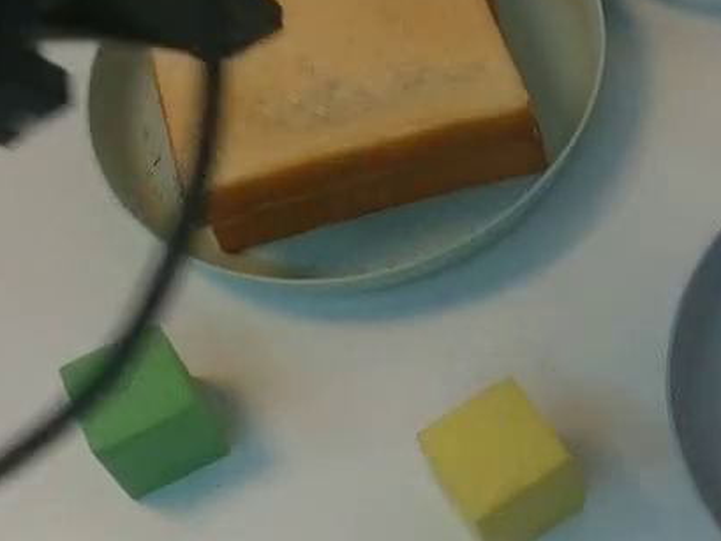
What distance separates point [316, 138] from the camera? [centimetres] 54.5 cm.
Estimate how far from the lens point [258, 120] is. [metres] About 0.554 m from the camera.
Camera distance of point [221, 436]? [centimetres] Approximately 52.5 cm.
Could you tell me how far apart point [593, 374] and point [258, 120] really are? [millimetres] Around 143 mm, point to point.
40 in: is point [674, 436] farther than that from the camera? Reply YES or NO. NO
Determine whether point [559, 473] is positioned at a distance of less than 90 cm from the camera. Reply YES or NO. YES
